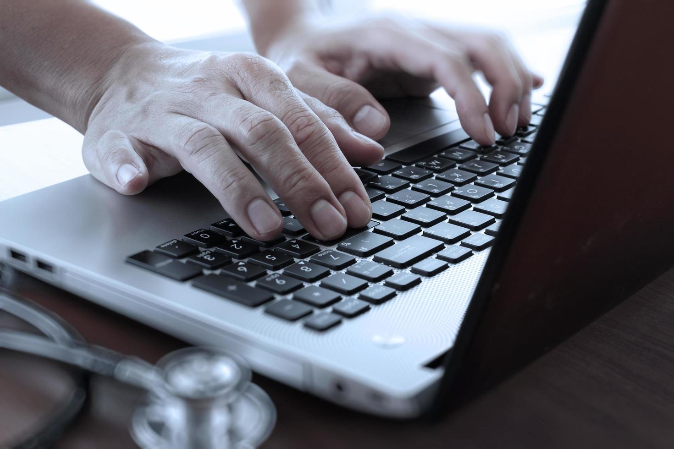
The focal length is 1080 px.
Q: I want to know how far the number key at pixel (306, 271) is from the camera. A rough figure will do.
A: 58 centimetres
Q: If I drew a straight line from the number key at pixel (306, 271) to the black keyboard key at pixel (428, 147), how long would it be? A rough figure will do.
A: 25 centimetres
